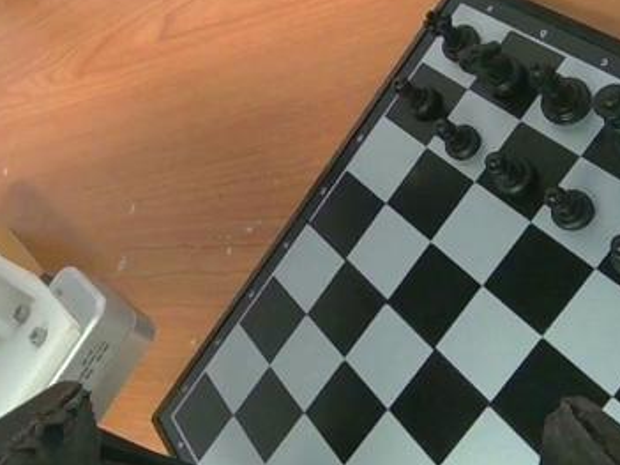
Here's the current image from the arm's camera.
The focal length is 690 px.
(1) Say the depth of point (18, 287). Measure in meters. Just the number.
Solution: 0.231
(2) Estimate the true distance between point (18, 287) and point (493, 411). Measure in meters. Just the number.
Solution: 0.174
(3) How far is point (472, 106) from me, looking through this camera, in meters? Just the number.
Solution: 0.299
